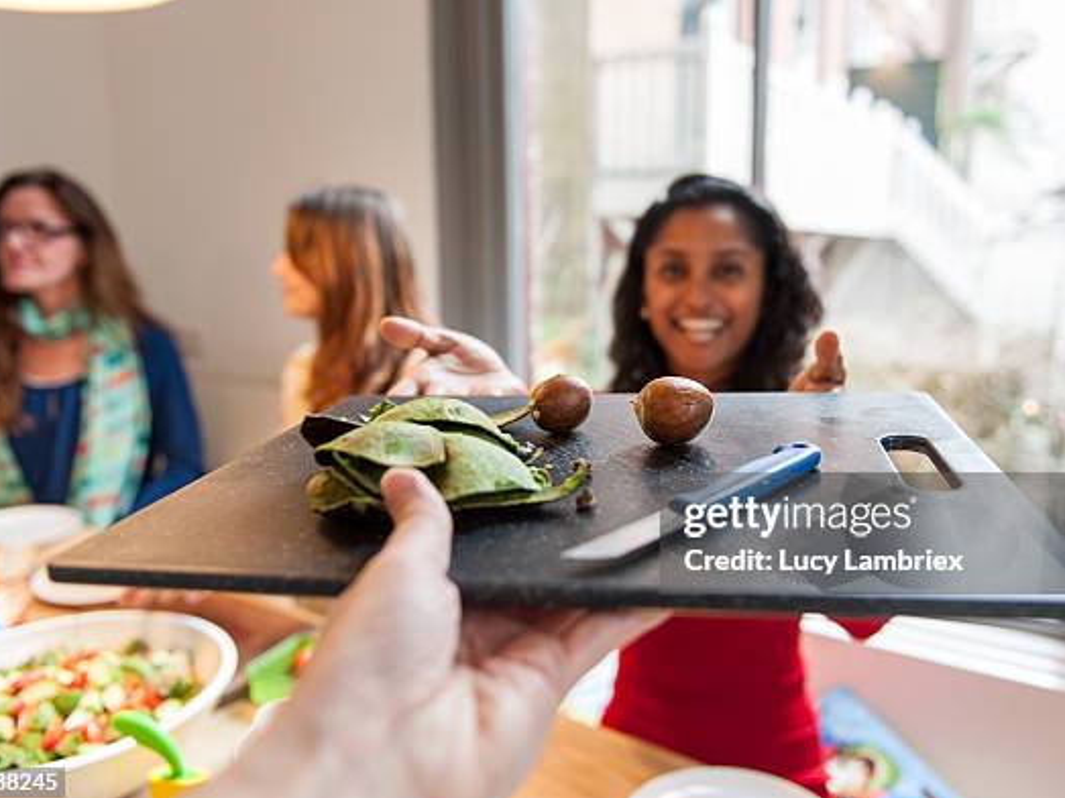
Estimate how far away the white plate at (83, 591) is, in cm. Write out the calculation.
Opposite edges: (28, 578), (118, 602)
True size ≈ 11.9 cm
Apparent size = √((118 − 28)² + (602 − 578)²) = 93 px
Focal length ≈ 920 px
Distance = focal length × true size ÷ apparent size = 920 × 11.9 ÷ 93 = 117.7 cm
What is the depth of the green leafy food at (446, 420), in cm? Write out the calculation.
Opposite edges: (372, 417), (521, 451)
True size ≈ 9.8 cm
Apparent size = √((521 − 372)² + (451 − 417)²) = 153 px
Distance = focal length × true size ÷ apparent size = 920 × 9.8 ÷ 153 = 58.9 cm
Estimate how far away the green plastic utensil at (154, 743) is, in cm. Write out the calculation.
Opposite edges: (120, 712), (191, 776)
True size ≈ 7.3 cm
Apparent size = √((191 − 120)² + (776 − 712)²) = 96 px
Distance = focal length × true size ÷ apparent size = 920 × 7.3 ÷ 96 = 70.0 cm
